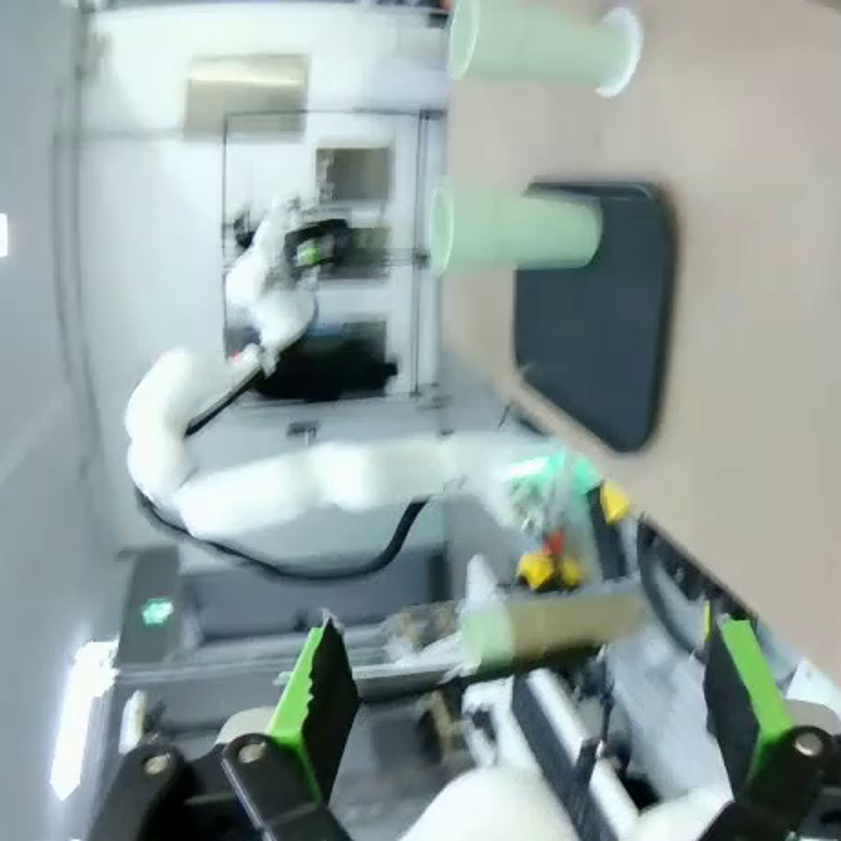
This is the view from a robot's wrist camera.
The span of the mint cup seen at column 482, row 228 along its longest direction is 17.3 centimeters.
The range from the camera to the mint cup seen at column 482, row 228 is 58.6 centimeters.
